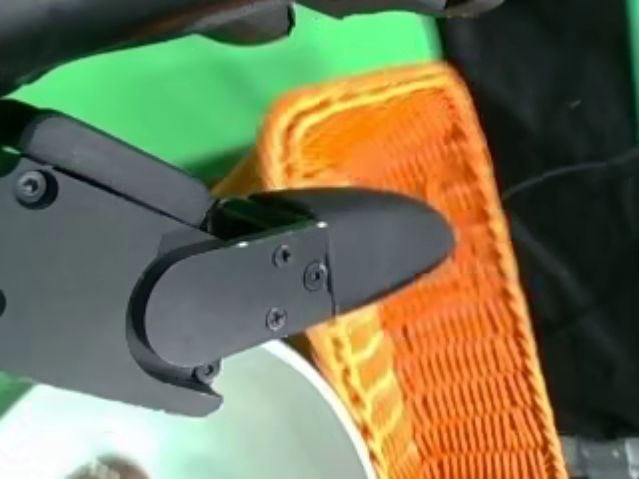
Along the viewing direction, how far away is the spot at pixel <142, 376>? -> 11.7 cm.
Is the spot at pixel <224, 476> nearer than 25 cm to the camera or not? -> No.
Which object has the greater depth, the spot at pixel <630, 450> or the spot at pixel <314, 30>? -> The spot at pixel <630, 450>.
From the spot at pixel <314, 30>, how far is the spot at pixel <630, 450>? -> 78.3 cm.
